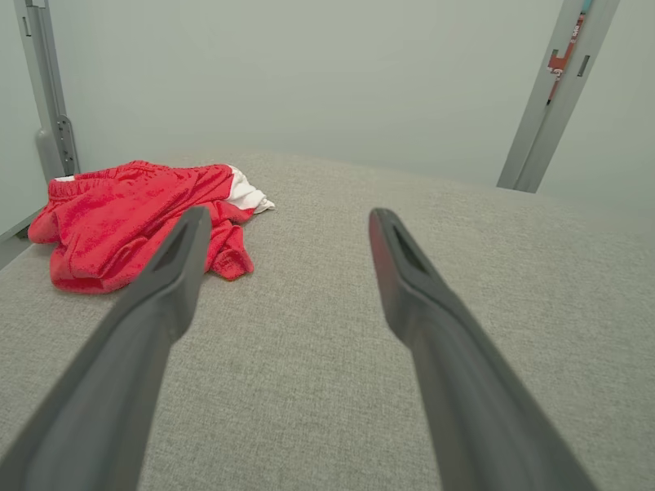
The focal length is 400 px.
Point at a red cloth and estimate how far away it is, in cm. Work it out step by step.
Pixel: (111, 213)
Endpoints: (29, 236), (252, 213)
Size in the image = sqrt((252 - 29)^2 + (236 - 213)^2) = 224 px
Physical size: about 18.4 cm
Distance = focal length * physical size / size in the image = 400 * 18.4 / 224 = 32.9 cm
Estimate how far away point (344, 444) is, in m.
0.201
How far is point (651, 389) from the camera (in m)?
0.229
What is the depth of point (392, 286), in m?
0.085
